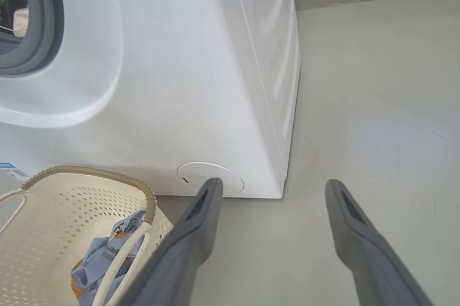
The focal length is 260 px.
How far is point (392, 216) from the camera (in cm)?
39.5
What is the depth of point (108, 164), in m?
0.421
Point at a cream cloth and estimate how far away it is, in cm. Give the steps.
Position in the image: (20, 23)
Opposite edges: (19, 37), (21, 8)
Size in pixels = √((21 - 19)² + (37 - 8)²) = 29 px
Actual size ≈ 3.7 cm
Distance = focal length × actual size / size in pixels = 260 × 3.7 / 29 = 33.2 cm
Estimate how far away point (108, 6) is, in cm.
21.8
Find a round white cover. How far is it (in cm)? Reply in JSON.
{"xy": [205, 169], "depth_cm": 38.6}
